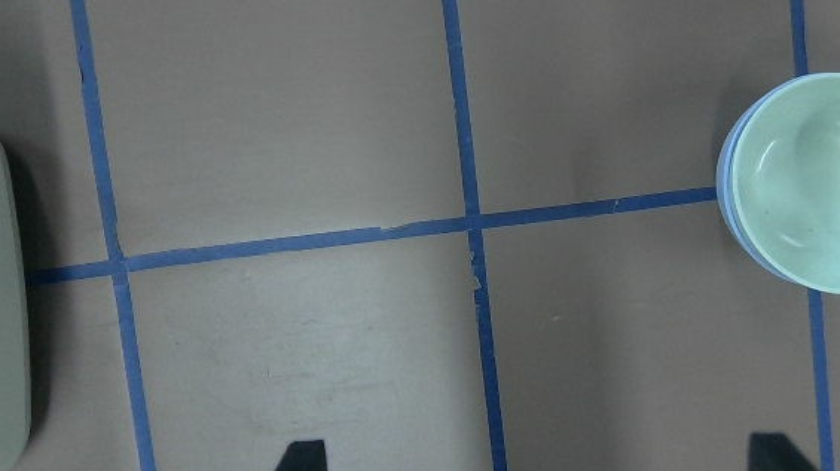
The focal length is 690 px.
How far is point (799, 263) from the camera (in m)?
0.451
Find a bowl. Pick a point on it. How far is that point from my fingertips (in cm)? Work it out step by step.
Where the fingertips would meet: pixel (532, 451), depth ≈ 16.0 cm
Bowl: pixel (834, 173), depth ≈ 47.7 cm
Forward = object depth - fingertip depth = 47.7 - 16.0 = 31.7 cm
Right of the fingertips ≈ 23.3 cm
Down from the fingertips ≈ -7.8 cm
Straight-line distance = √(forward² + right² + down²) = √(31.7² + 23.3² + (-7.8)²) = 40.1 cm
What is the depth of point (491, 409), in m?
0.486
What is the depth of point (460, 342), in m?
0.481
